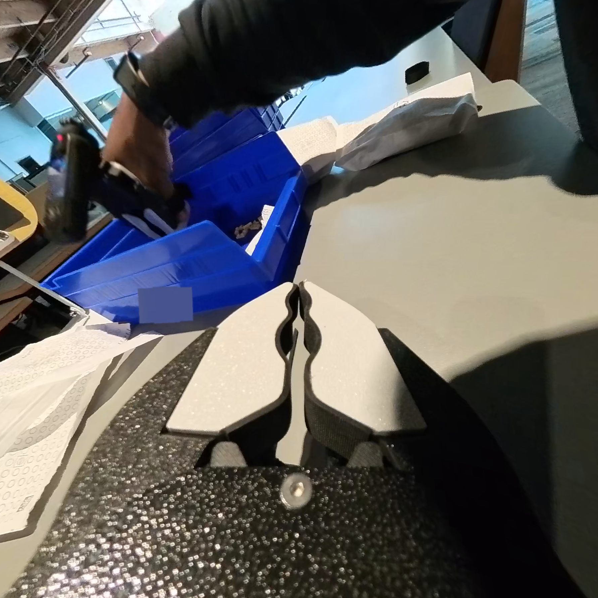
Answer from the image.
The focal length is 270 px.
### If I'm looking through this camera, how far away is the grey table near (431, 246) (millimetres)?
Around 235 mm

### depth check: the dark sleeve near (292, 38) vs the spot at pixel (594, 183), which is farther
The dark sleeve near (292, 38)

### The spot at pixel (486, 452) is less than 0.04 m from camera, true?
Nope

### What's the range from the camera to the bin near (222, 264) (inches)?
Around 9.8 in

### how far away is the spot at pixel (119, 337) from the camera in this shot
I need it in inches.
Around 14.0 in

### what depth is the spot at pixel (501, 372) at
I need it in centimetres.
Around 14.5 cm

